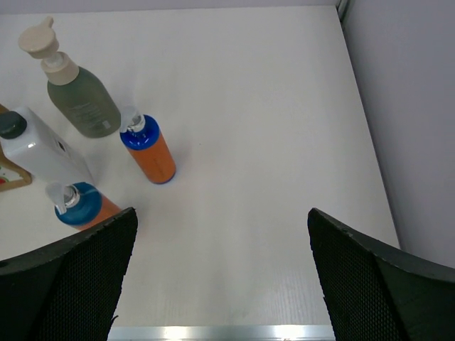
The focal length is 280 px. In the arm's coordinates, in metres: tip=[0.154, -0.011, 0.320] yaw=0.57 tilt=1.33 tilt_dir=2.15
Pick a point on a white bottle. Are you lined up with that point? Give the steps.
White bottle: pixel (30, 143)
Going straight down, the gripper lands at: (228, 276)
Offset right in the image ≈ -0.249 m
Offset up in the image ≈ 0.141 m
Image right, in the arm's axes = (cos(yaw), sin(yaw)) = (cos(0.57), sin(0.57)) = (0.842, 0.540)
Image up, in the arm's axes = (-sin(yaw), cos(yaw)) = (-0.540, 0.842)
Move = offset right · image right + offset up · image up = -0.249 · (0.842, 0.540) + 0.141 · (-0.540, 0.842) = (-0.286, -0.016) m
Goal = tip + move = (0.154, -0.011) + (-0.286, -0.016) = (-0.132, -0.027) m
Length of the move = √((-0.286)² + (-0.016)²) = 0.286 m
Lined up (within 0.02 m)? 0.286 ≥ 0.02, so no
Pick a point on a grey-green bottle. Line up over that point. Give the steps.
Grey-green bottle: pixel (79, 95)
Going straight down, the gripper lands at: (228, 276)
Offset right in the image ≈ -0.233 m
Offset up in the image ≈ 0.257 m
Image right, in the arm's axes = (cos(yaw), sin(yaw)) = (cos(0.57), sin(0.57)) = (0.842, 0.540)
Image up, in the arm's axes = (-sin(yaw), cos(yaw)) = (-0.540, 0.842)
Move = offset right · image right + offset up · image up = -0.233 · (0.842, 0.540) + 0.257 · (-0.540, 0.842) = (-0.335, 0.091) m
Goal = tip + move = (0.154, -0.011) + (-0.335, 0.091) = (-0.181, 0.080) m
Length of the move = √((-0.335)² + 0.091²) = 0.347 m
Lined up already (within 0.02 m)? 0.347 ≥ 0.02, so no
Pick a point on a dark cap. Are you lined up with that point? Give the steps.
Dark cap: pixel (13, 124)
Going straight down, the gripper lands at: (228, 276)
Offset right in the image ≈ -0.264 m
Offset up in the image ≈ 0.157 m
Image right, in the arm's axes = (cos(yaw), sin(yaw)) = (cos(0.57), sin(0.57)) = (0.842, 0.540)
Image up, in the arm's axes = (-sin(yaw), cos(yaw)) = (-0.540, 0.842)
Move = offset right · image right + offset up · image up = -0.264 · (0.842, 0.540) + 0.157 · (-0.540, 0.842) = (-0.307, -0.010) m
Goal = tip + move = (0.154, -0.011) + (-0.307, -0.010) = (-0.153, -0.021) m
Length of the move = √((-0.307)² + (-0.010)²) = 0.307 m
Lined up (within 0.02 m)? 0.307 ≥ 0.02, so no
